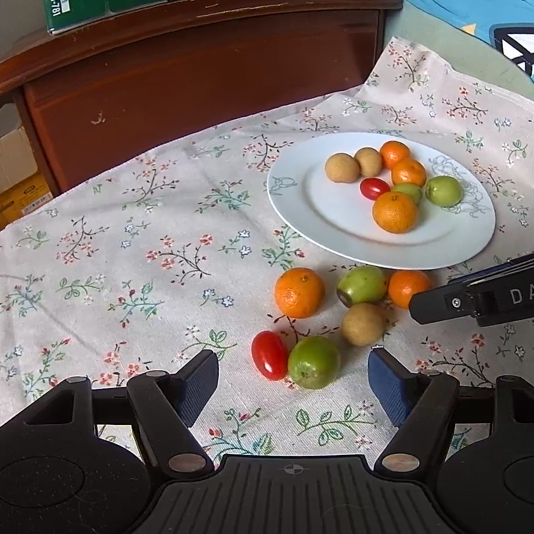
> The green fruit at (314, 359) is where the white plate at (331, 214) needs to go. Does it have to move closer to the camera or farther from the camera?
closer
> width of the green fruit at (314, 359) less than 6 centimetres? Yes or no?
Yes.
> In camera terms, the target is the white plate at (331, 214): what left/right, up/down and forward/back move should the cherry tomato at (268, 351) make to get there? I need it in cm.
4.4 to the right, 9.1 up and 8.9 forward
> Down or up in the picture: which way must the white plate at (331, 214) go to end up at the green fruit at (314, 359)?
down
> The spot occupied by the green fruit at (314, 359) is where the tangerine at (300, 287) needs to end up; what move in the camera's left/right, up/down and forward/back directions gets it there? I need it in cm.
0.7 to the right, 3.7 down and 3.5 back
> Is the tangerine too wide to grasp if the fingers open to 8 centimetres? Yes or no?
No.
